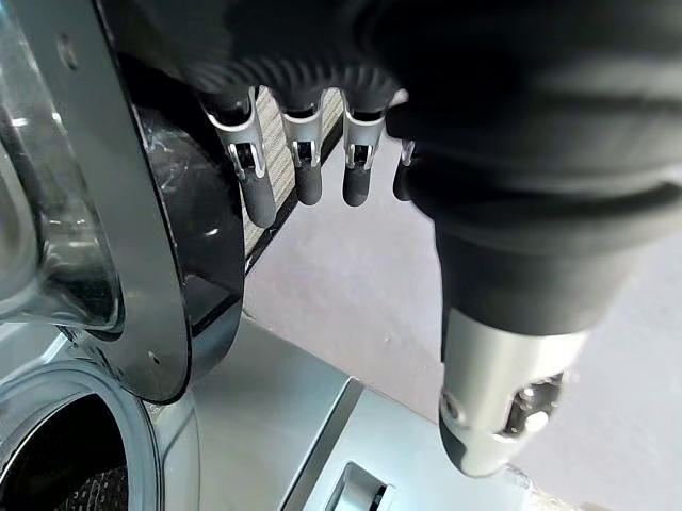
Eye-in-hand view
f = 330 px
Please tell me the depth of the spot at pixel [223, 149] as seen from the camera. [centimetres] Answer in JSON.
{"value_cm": 13.5}

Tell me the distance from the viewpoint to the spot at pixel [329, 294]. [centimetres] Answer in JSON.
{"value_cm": 88.4}

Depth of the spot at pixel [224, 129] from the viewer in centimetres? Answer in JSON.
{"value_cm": 11.9}

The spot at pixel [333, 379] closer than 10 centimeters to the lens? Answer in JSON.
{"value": false}

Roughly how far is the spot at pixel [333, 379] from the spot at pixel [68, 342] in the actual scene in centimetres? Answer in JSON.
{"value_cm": 32.0}

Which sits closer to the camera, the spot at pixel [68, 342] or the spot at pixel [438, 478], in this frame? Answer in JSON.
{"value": "spot at pixel [438, 478]"}

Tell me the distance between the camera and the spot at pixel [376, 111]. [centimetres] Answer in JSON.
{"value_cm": 11.6}

